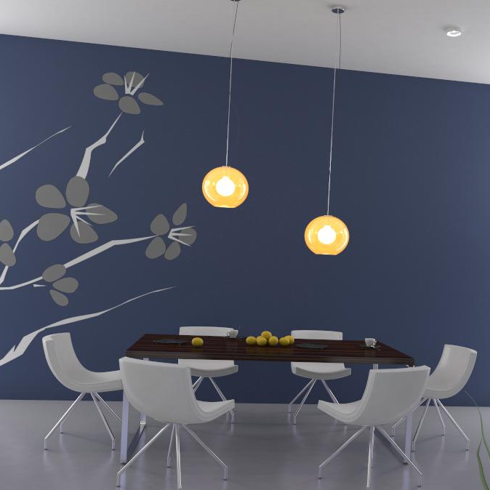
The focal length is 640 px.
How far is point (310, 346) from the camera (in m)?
5.084
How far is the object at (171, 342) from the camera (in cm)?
494.4
